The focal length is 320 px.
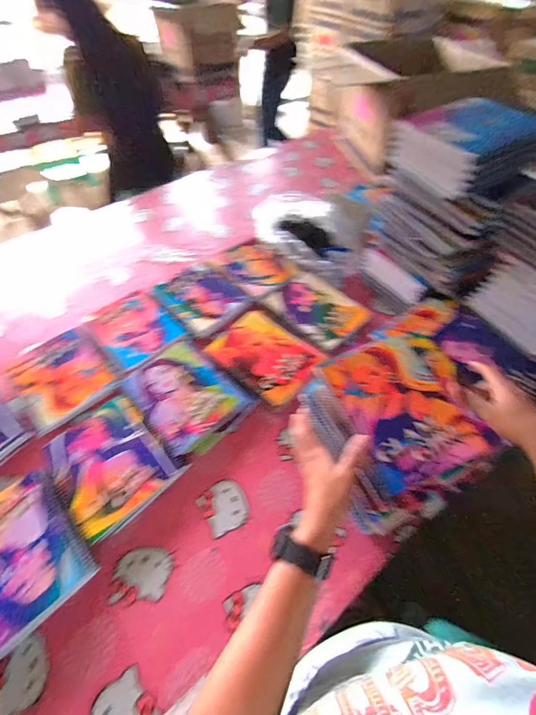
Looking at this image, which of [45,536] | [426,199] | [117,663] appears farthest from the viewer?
[426,199]

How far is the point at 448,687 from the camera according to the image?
0.224 m

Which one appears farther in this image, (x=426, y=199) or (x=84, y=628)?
(x=426, y=199)

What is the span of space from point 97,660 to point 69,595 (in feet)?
0.288

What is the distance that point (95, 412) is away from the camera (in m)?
0.607

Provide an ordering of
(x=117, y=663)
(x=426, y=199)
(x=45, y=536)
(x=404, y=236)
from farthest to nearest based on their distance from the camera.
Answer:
(x=404, y=236) > (x=426, y=199) > (x=45, y=536) > (x=117, y=663)

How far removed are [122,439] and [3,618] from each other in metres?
0.266

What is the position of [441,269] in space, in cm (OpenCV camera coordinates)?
(34.0, -17.3, 63.3)

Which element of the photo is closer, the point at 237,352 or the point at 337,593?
the point at 337,593

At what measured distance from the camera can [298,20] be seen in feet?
6.746

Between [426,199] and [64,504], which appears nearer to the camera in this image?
[64,504]

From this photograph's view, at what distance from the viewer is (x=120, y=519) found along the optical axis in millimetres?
505

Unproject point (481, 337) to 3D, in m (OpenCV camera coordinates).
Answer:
(0.399, -0.037, 0.604)

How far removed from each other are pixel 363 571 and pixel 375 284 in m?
0.585

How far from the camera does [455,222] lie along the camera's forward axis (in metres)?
0.550

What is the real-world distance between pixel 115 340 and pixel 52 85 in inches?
83.41

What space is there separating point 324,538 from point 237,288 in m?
0.599

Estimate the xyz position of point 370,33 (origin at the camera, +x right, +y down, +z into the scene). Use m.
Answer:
(0.610, -1.925, 1.920)

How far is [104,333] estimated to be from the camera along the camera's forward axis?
707mm

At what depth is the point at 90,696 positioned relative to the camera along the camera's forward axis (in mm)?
406

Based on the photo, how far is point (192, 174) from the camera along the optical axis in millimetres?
1545

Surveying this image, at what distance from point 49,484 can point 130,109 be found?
6.663ft

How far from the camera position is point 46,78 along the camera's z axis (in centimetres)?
186.1
